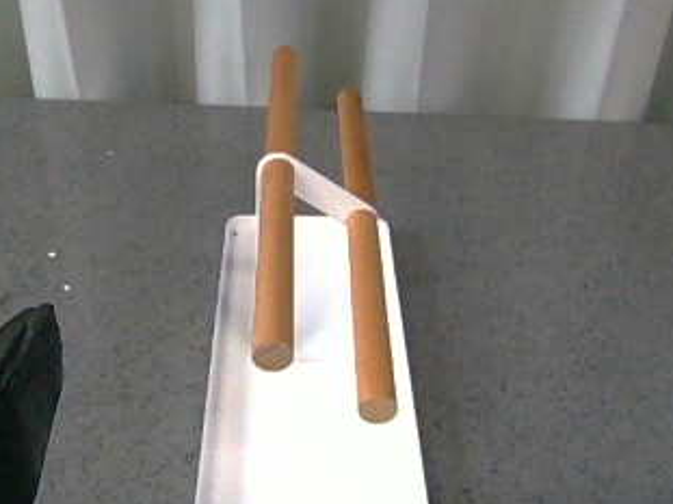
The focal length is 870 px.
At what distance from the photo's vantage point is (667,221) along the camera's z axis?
622mm

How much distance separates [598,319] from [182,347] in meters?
0.248

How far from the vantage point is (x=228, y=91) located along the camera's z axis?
0.723 metres

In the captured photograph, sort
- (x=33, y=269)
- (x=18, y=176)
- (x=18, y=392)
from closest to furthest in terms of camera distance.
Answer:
(x=18, y=392), (x=33, y=269), (x=18, y=176)

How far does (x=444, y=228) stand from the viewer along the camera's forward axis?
600mm

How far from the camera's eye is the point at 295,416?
0.453 m

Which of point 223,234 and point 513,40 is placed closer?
point 223,234

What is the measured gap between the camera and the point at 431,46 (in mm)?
693

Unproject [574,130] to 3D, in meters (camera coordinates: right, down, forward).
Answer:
(0.201, -0.103, 0.725)

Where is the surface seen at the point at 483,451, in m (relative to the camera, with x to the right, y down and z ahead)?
(0.073, 0.099, 0.446)

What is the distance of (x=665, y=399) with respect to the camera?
1.578 feet

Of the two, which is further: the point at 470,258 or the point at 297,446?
the point at 470,258

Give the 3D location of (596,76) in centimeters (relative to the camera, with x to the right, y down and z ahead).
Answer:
(21.8, -14.7, 71.6)

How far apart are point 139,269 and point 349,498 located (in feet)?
0.691

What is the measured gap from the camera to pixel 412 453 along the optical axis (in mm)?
437

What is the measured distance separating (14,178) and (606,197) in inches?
17.12

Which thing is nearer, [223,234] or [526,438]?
[526,438]

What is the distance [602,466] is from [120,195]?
36.1cm

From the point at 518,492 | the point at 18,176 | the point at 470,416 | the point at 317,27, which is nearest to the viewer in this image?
the point at 518,492

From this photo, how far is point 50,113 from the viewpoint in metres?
0.702

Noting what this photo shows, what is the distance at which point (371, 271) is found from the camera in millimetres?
382

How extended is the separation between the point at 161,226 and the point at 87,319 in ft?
0.322

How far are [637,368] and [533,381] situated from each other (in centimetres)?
6.4
